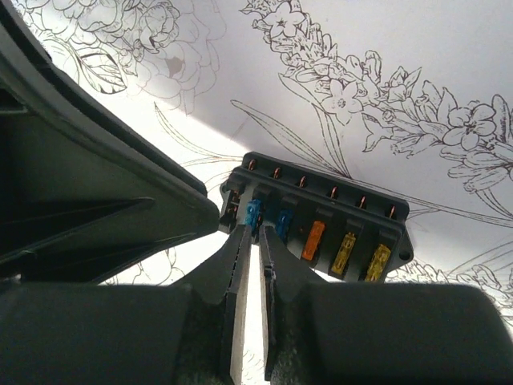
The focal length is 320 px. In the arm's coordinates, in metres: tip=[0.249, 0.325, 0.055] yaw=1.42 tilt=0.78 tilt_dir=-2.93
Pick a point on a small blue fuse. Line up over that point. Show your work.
Small blue fuse: at (285, 214)
Where the gripper would land: (255, 226)
Offset right in the image ~ 0.015 m
Offset up in the image ~ 0.006 m
Image right, in the arm's axes = (cos(yaw), sin(yaw)) = (cos(1.42), sin(1.42)) = (0.150, 0.989)
Image up, in the arm's axes = (-sin(yaw), cos(yaw)) = (-0.989, 0.150)
Move = offset right * image right + offset up * image up = 0.015 * (0.150, 0.989) + 0.006 * (-0.989, 0.150) = (-0.004, 0.016) m
Target = tip + move = (0.249, 0.325) + (-0.004, 0.016) = (0.245, 0.341) m
Distance to move = sqrt((-0.004)**2 + 0.016**2) = 0.016 m
Lined up before the move (within 0.02 m)? 0.016 < 0.02, so yes
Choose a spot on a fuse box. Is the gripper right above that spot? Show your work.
Fuse box: at (345, 228)
Where the gripper would land: (255, 226)
Offset right in the image ~ 0.043 m
Offset up in the image ~ 0.002 m
Image right, in the arm's axes = (cos(yaw), sin(yaw)) = (cos(1.42), sin(1.42)) = (0.150, 0.989)
Image up, in the arm's axes = (-sin(yaw), cos(yaw)) = (-0.989, 0.150)
Move = offset right * image right + offset up * image up = 0.043 * (0.150, 0.989) + 0.002 * (-0.989, 0.150) = (0.004, 0.043) m
Target = tip + move = (0.249, 0.325) + (0.004, 0.043) = (0.253, 0.368) m
Distance to move = sqrt(0.004**2 + 0.043**2) = 0.043 m
Lined up (within 0.02 m)? 0.043 >= 0.02, so no
